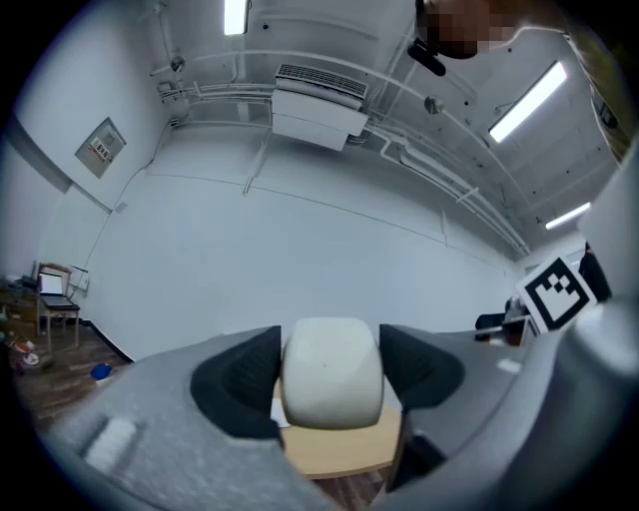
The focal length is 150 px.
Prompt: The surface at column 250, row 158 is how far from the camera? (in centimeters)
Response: The camera is 136.8 centimeters from the surface at column 250, row 158.

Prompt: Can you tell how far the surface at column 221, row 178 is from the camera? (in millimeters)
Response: Maybe 1228 millimeters.

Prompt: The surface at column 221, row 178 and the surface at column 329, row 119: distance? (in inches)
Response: The distance is about 49.2 inches.

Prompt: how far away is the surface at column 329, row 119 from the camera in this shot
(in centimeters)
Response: I'd say 123.8 centimeters.

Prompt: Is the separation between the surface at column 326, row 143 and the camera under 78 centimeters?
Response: no

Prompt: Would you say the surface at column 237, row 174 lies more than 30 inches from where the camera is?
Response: yes

